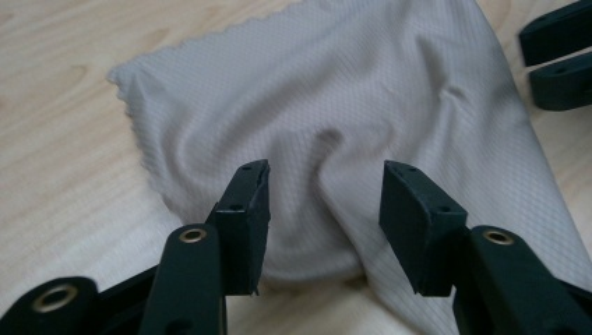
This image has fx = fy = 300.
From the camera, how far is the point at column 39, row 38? It's roughly 6.9 in from the lens.
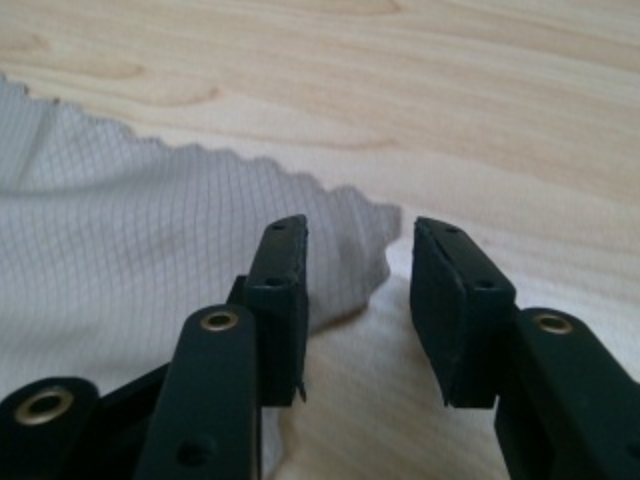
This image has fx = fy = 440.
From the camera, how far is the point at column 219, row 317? It's roughly 2.7 in from the lens.
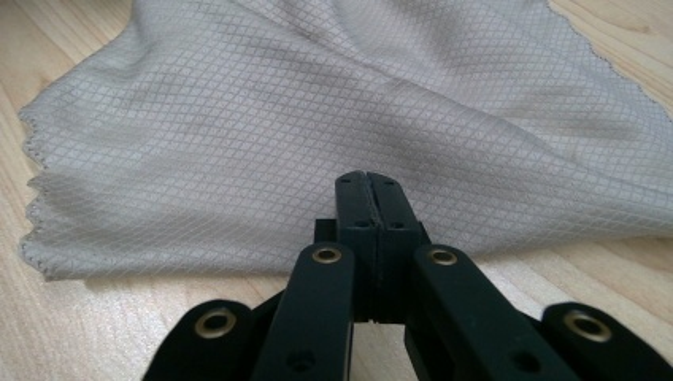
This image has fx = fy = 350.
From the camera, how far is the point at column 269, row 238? It's roughly 3.6 in from the lens.
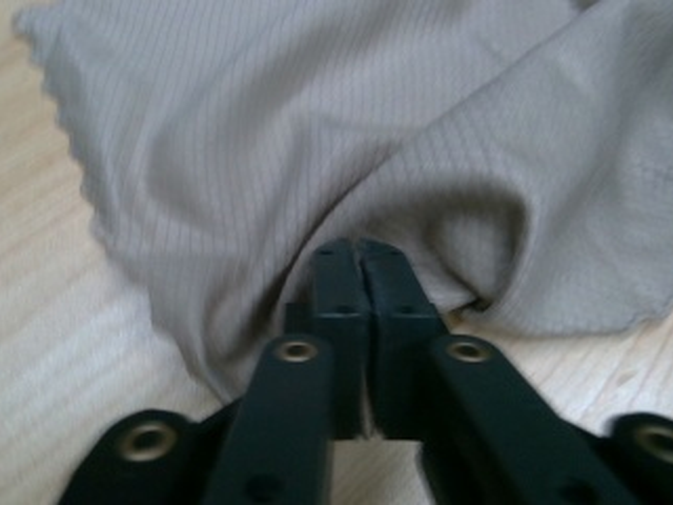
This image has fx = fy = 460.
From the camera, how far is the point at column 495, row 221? It's roughly 3.9 in from the lens.
